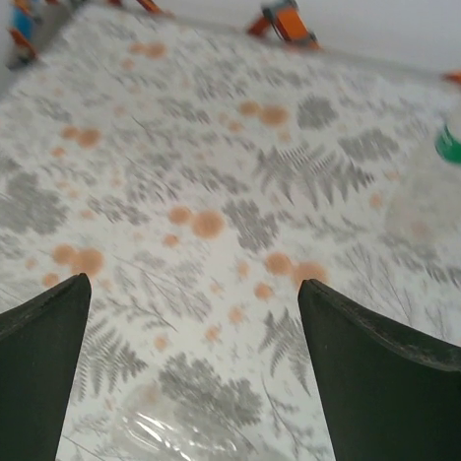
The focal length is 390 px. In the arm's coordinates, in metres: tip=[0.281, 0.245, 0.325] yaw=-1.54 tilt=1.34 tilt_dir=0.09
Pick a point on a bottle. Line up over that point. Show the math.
Bottle: pixel (439, 189)
Where the gripper would land: (257, 378)
Error right in the image ~ 0.184 m
Error up in the image ~ 0.147 m
Image right, in the arm's axes = (cos(yaw), sin(yaw)) = (cos(-1.54), sin(-1.54)) = (0.031, -1.000)
Image up, in the arm's axes = (-sin(yaw), cos(yaw)) = (1.000, 0.031)
Move = error right * image right + error up * image up = 0.184 * (0.031, -1.000) + 0.147 * (1.000, 0.031) = (0.153, -0.179) m
Target = tip + move = (0.281, 0.245) + (0.153, -0.179) = (0.434, 0.066) m
Length of the move = sqrt(0.153**2 + (-0.179)**2) = 0.235 m
Lined up already (within 0.02 m)? 0.235 >= 0.02, so no
